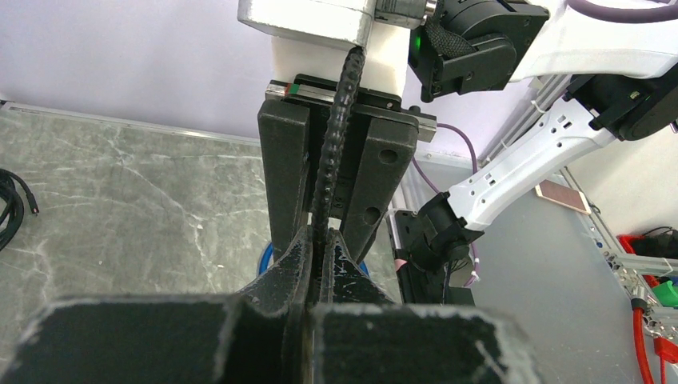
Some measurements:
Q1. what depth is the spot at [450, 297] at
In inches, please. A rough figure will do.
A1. 22 inches or so.

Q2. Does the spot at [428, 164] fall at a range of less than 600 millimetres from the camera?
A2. No

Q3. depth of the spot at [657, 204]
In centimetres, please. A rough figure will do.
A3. Estimated at 164 centimetres.

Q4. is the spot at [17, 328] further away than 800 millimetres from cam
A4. No

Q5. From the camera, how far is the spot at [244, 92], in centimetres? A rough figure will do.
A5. Estimated at 64 centimetres.

